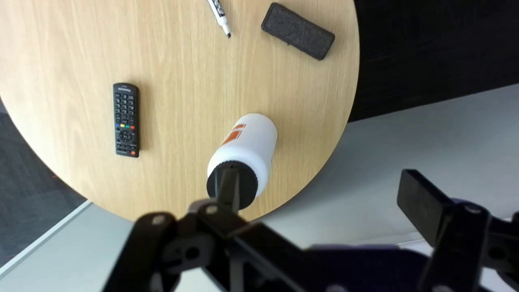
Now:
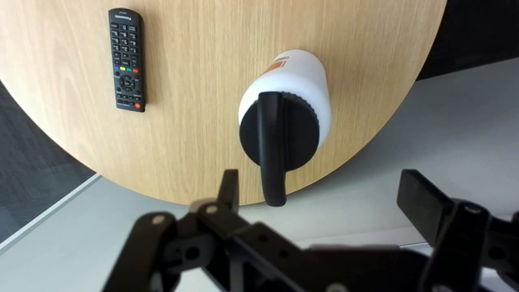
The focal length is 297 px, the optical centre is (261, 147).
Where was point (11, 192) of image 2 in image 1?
out of view
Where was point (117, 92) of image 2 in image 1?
[117, 142]
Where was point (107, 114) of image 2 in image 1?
[107, 158]
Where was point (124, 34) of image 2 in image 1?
[124, 101]
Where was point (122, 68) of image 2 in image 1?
[122, 125]
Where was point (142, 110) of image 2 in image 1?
[137, 156]
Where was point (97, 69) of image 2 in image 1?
[101, 124]
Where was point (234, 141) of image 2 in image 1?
hidden
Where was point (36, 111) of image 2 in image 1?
[48, 155]
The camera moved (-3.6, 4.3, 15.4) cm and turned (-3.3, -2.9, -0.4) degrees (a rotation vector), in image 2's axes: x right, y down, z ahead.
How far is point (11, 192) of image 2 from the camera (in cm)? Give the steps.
In image 1: out of view, so can't triangulate
Depth by eye ~ 172.0 cm
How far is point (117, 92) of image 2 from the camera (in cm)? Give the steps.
In image 1: (117, 142)
Lens distortion: small
With the camera's turn undone = (117, 142) rotated by (3.3, 2.9, 0.4) degrees = (135, 124)
Parallax in y = 124 - 92 = 32 px
Pixels from centre = 124 - 147 = -23 px
Depth = (focal length * move down - pixels from centre * move ahead) / parallax = (297 * 4.3 - (-23) * 15.4) / 32 = (1277.1 - (-354.2)) / 32 = 1631.3 / 32 = 51.0 cm
